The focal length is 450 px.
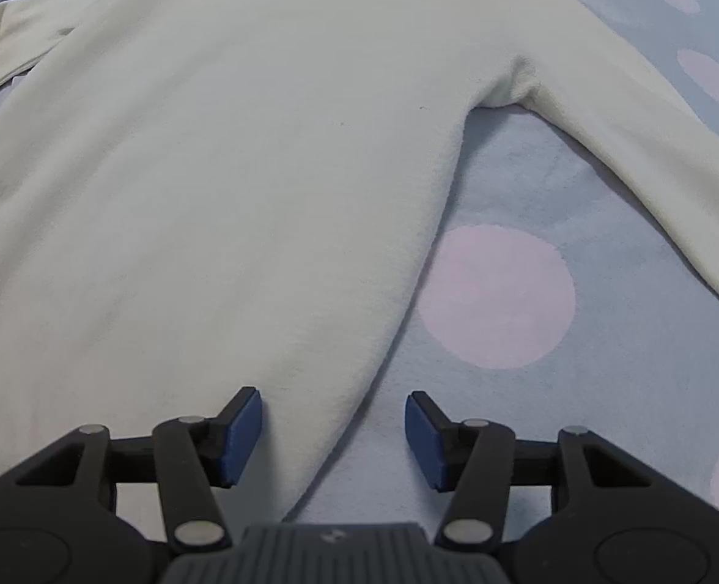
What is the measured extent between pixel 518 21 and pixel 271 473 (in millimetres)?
299

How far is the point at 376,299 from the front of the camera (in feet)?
0.623

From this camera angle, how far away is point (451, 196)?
0.217 metres

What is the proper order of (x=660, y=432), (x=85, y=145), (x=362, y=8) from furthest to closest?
(x=362, y=8) > (x=85, y=145) > (x=660, y=432)

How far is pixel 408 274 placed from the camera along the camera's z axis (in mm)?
195

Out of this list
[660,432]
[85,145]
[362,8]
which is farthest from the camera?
[362,8]

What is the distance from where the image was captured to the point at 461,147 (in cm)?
22.8

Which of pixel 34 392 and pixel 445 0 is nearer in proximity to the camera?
pixel 34 392

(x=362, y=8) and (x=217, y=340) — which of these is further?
(x=362, y=8)

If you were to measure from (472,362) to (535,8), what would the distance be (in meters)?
0.248

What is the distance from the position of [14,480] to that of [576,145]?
276 millimetres

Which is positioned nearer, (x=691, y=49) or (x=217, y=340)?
(x=217, y=340)

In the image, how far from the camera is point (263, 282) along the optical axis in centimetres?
19.4

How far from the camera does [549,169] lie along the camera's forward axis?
223 millimetres

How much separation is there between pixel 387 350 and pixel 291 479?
64 millimetres

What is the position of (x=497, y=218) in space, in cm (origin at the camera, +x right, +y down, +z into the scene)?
(6.6, -3.5, 21.3)

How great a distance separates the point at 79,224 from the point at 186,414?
121 millimetres

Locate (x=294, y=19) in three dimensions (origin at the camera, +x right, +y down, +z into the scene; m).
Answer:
(-0.041, -0.181, 0.266)

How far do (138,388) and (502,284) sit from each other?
0.166 meters

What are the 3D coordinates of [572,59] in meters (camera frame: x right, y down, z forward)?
(0.134, -0.144, 0.239)

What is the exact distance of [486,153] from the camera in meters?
0.227

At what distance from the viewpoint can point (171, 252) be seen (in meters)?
0.201

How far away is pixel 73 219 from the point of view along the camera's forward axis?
8.30 inches
